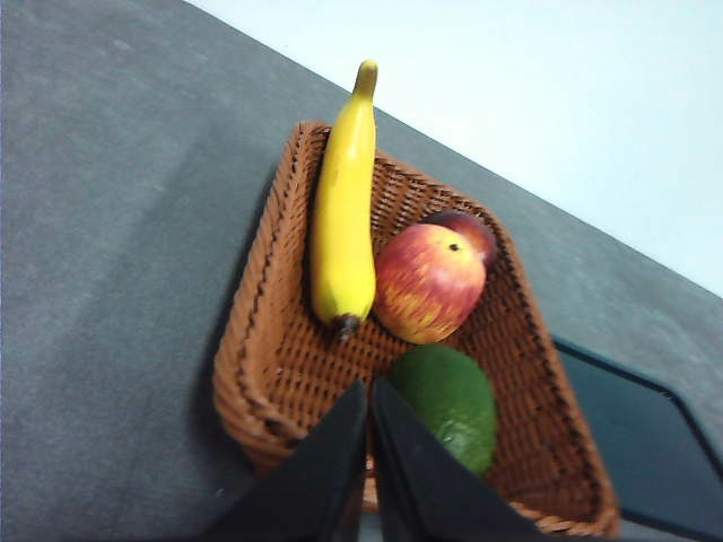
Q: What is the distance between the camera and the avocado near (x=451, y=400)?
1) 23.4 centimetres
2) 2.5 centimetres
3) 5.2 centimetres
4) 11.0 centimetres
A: 1) 23.4 centimetres
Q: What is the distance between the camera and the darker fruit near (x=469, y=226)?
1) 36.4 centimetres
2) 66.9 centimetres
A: 1) 36.4 centimetres
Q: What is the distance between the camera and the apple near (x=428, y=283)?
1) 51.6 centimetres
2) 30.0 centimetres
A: 2) 30.0 centimetres
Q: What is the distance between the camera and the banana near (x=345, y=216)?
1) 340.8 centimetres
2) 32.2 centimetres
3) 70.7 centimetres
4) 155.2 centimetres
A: 2) 32.2 centimetres
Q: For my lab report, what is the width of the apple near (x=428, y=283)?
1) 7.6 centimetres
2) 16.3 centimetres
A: 1) 7.6 centimetres
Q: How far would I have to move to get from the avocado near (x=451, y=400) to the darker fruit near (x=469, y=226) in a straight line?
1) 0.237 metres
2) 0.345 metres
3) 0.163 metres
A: 3) 0.163 metres
